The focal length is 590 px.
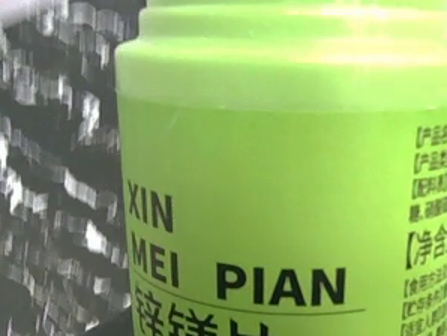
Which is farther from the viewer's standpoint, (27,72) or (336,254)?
(27,72)

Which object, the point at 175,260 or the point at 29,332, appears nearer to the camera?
the point at 175,260

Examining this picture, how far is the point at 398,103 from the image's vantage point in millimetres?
63

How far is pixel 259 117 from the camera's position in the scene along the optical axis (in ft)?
0.207

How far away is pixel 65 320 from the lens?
1.616 ft

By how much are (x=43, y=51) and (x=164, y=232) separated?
2.454 feet

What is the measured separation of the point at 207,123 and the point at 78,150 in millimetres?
597

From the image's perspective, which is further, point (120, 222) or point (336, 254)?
point (120, 222)

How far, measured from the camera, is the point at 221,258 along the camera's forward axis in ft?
0.224

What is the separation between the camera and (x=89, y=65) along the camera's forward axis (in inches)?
29.92

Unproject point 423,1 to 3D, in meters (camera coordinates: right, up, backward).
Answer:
(0.024, 0.020, -0.069)

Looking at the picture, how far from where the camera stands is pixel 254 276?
0.067 meters

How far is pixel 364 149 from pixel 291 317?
2.1 centimetres

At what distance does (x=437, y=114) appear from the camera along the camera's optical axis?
6.7 cm

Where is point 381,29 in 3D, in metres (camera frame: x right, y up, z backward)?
(0.018, 0.016, -0.065)

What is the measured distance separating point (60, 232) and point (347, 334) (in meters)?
0.521

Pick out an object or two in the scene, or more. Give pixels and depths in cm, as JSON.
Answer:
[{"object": "bottle", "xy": [297, 222], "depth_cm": 6.5}]

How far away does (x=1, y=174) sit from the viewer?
24.04 inches
